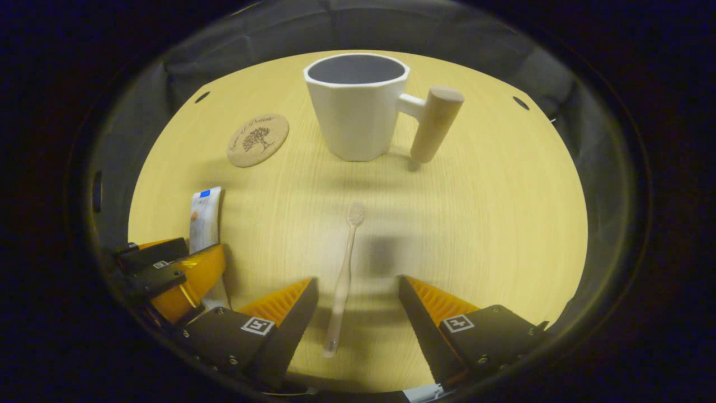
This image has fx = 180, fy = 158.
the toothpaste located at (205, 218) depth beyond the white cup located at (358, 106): 6.7 centimeters.
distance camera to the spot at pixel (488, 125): 19.1 centimeters.
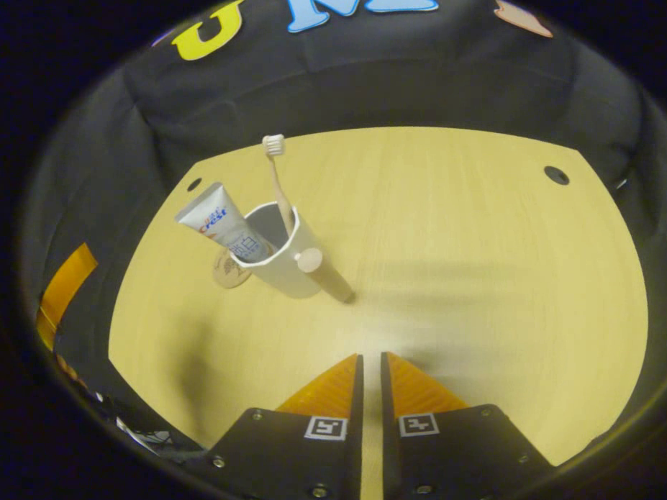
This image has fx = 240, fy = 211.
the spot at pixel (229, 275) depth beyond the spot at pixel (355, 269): 5.7 centimeters.
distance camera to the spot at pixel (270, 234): 26.1 centimeters.
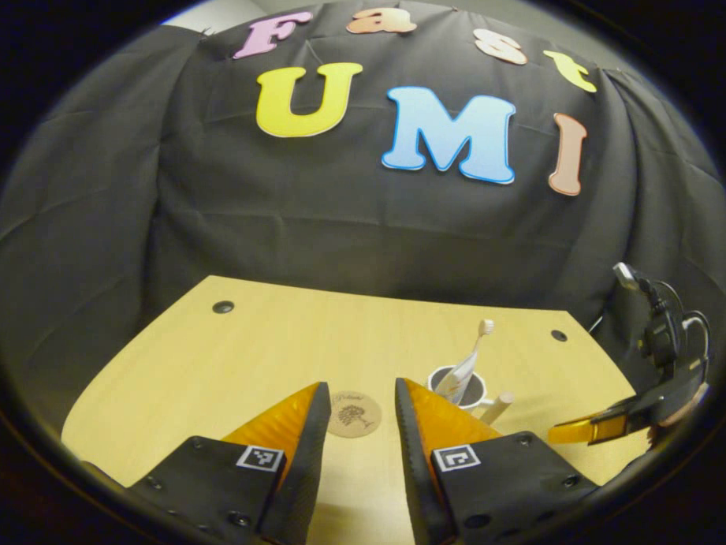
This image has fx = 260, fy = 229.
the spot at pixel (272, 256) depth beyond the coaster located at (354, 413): 52.9 centimeters.
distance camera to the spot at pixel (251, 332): 54.6 centimeters.
